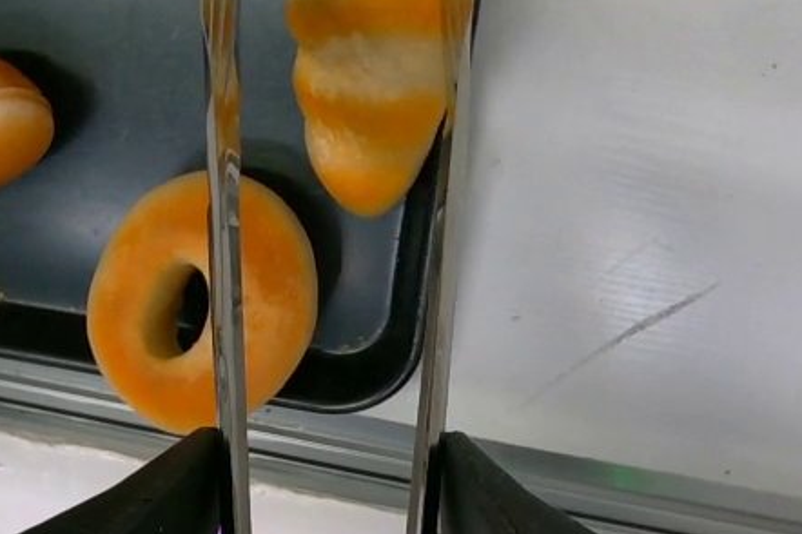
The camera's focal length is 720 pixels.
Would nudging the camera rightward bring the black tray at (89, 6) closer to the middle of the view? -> No
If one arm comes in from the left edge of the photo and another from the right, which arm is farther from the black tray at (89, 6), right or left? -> Right
